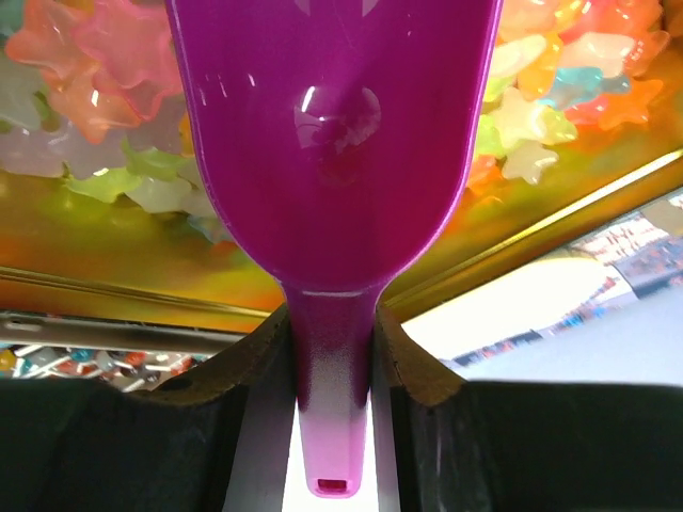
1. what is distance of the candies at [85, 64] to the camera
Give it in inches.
About 3.9 inches.
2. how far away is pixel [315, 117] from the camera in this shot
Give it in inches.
The camera is 3.4 inches from pixel [315, 117].
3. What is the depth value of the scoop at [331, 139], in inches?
Its depth is about 3.5 inches.
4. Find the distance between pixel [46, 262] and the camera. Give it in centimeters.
The depth is 12.3 centimeters.
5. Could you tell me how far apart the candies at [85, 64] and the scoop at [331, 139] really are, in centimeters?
Looks like 6.4 centimeters.
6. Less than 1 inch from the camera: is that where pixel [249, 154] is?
No
